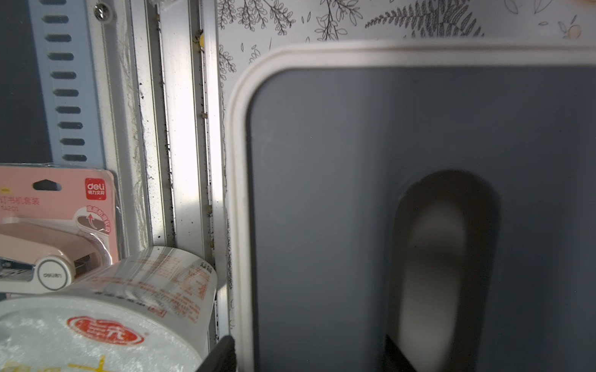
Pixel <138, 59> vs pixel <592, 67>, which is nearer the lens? Pixel <592, 67>
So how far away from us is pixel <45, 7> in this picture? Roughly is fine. 186 millimeters
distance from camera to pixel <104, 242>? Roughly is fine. 195 millimeters
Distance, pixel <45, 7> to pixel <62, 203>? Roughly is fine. 127 millimeters
